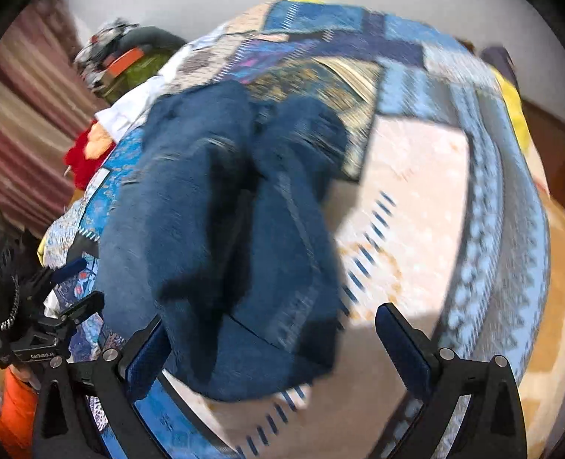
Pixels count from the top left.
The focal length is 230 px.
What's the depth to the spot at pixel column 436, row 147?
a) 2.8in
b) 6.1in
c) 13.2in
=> b
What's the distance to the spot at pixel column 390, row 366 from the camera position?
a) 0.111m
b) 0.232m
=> a
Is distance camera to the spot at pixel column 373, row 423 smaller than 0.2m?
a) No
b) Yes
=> b
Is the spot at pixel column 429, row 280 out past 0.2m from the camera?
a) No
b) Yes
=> a
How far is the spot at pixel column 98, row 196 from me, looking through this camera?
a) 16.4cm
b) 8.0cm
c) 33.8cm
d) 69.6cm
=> c
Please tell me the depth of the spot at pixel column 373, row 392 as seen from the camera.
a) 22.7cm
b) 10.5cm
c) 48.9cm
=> b
